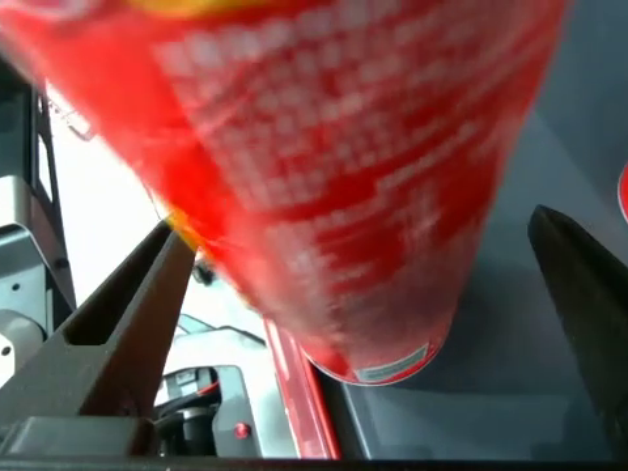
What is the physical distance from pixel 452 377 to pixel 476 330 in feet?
0.070

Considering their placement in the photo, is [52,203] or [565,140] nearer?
[565,140]

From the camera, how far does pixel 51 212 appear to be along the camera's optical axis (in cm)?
39.8

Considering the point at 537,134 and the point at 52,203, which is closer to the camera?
the point at 537,134

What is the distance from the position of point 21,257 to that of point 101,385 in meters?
0.352

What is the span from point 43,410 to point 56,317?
1.059 ft

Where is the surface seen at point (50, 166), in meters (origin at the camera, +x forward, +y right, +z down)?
(0.419, -0.252, -0.066)

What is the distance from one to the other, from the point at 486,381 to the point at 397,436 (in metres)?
0.039

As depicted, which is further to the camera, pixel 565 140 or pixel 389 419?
pixel 565 140

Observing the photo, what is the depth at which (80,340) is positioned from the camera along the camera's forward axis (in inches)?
3.40

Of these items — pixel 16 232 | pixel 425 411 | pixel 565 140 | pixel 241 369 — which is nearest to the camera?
pixel 425 411

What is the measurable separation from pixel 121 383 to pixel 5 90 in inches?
18.26

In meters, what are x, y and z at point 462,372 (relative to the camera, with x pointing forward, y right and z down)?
(0.160, 0.056, 0.052)

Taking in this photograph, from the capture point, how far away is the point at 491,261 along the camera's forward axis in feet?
0.582

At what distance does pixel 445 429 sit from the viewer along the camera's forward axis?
0.150 meters

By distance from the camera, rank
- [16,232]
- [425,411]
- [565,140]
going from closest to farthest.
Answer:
[425,411] < [565,140] < [16,232]

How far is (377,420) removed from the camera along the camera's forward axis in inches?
6.18

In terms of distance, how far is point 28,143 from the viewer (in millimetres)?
400

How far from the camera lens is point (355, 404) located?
0.533 ft

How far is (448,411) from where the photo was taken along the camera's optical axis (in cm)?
15.3

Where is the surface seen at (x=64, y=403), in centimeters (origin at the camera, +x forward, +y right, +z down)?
(7.1, -4.0, 2.7)

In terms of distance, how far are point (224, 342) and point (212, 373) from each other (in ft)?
0.223

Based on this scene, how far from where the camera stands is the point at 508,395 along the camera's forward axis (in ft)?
0.500
